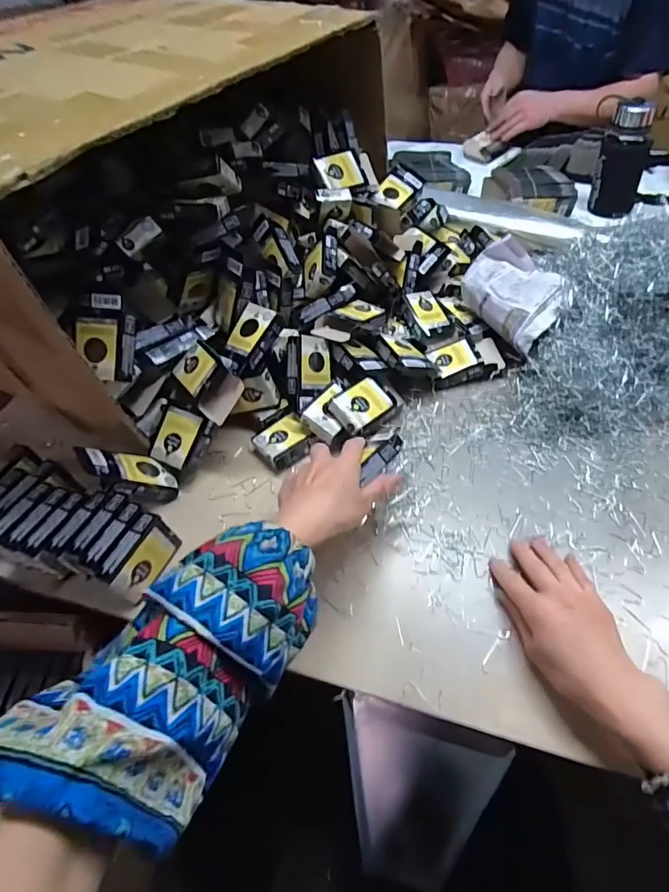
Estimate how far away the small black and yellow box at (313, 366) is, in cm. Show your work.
Edge pixels: (314, 336), (314, 391)
Physical size ≈ 6.8 cm
Size in pixels = 391 - 336 = 55 px
Focal length ≈ 460 px
Distance from the camera = focal length · physical size / size in pixels = 460 · 6.8 / 55 = 56.9 cm
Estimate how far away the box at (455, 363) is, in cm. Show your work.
Edge pixels: (434, 379), (484, 366)
Physical size ≈ 6.9 cm
Size in pixels = √((484 - 434)² + (379 - 366)²) = 52 px
Distance from the camera = focal length · physical size / size in pixels = 460 · 6.9 / 52 = 61.0 cm
